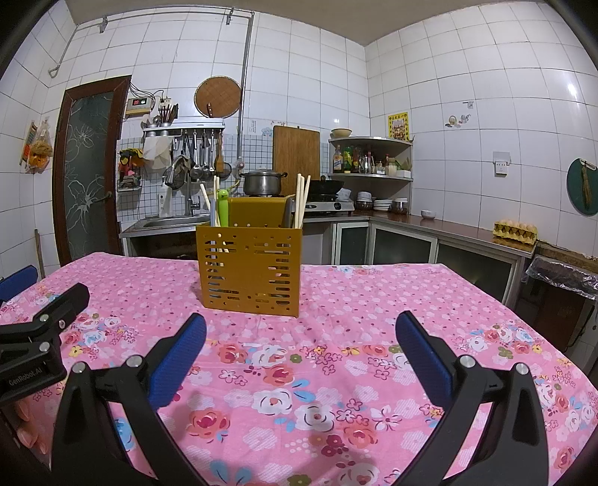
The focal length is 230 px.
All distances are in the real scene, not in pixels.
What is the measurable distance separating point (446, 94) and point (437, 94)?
9.0 cm

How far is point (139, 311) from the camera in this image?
29.1cm

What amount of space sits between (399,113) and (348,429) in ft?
7.576

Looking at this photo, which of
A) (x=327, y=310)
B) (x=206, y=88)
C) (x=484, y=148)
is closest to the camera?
(x=327, y=310)

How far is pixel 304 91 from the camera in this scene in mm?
1712

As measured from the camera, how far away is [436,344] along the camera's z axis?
6.9cm

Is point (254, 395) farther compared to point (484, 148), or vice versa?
point (484, 148)

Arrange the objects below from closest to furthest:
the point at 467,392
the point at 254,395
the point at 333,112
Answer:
the point at 467,392
the point at 254,395
the point at 333,112

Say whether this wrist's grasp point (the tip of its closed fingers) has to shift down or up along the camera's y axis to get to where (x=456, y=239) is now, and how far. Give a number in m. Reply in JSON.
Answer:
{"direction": "up", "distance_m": 0.070}

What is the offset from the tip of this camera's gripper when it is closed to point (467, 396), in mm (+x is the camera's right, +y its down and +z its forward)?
(47, 7, -88)

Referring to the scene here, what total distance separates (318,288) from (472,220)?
1570 mm

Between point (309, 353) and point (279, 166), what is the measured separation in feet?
5.531

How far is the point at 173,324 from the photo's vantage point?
27.7 centimetres

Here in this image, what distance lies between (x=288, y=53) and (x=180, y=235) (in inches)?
71.79

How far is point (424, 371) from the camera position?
0.068m

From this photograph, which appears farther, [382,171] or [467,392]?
[382,171]

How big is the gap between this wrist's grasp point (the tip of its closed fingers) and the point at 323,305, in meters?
0.238

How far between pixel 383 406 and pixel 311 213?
4.289 ft

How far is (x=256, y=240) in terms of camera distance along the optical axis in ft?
1.001

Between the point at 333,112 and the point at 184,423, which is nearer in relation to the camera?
the point at 184,423

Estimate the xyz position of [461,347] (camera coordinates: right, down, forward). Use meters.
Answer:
(0.218, 0.137, 0.230)

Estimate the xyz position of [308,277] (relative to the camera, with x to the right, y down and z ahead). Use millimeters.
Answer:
(18, 65, 468)

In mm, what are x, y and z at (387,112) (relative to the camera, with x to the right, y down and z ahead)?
(867, -1313, 1876)

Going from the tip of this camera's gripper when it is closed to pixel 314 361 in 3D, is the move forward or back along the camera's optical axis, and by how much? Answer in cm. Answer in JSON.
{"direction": "forward", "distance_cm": 10.5}

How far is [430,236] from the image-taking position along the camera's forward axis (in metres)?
1.132

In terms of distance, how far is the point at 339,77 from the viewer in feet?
6.010

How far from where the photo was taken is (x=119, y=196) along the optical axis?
4.070ft
